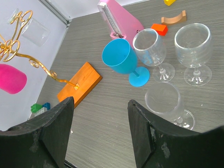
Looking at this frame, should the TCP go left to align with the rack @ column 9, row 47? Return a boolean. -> true
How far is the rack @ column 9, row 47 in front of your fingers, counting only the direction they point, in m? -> 0.259 meters.
